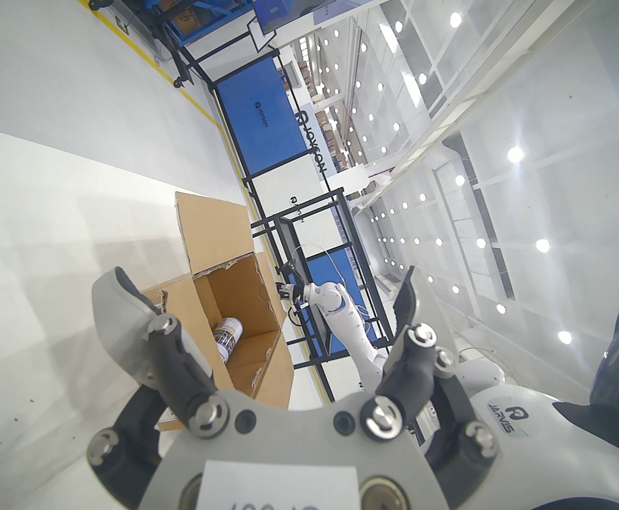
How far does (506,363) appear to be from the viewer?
461.2 centimetres

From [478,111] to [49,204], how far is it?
18.896 ft

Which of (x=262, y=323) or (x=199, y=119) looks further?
(x=199, y=119)

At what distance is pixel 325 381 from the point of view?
332.0 cm

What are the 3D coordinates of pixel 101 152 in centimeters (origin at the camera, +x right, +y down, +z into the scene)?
(-105.4, -58.3, 119.4)

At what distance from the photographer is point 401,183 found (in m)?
5.89

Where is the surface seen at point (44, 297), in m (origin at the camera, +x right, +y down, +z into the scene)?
(-0.319, 0.048, 0.270)

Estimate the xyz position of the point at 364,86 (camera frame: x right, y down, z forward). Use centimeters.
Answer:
(151.1, -380.2, 492.9)

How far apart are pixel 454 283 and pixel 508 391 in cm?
620.6

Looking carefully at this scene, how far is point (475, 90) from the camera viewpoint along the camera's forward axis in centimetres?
346.6

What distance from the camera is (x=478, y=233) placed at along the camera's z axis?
4.57 meters

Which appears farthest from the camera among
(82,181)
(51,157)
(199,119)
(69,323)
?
(199,119)

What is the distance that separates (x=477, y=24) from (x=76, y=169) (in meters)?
5.18

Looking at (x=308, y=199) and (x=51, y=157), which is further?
(x=308, y=199)

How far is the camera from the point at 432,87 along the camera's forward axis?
4.03 meters

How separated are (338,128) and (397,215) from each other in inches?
107.20

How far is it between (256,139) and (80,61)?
7.409 feet

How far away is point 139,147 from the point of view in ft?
4.93

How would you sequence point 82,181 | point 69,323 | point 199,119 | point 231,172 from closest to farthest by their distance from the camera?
point 69,323 → point 82,181 → point 199,119 → point 231,172

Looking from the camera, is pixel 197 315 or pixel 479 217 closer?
pixel 197 315

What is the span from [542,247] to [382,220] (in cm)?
333.6

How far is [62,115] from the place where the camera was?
1.01 metres

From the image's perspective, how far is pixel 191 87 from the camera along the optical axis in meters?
2.68
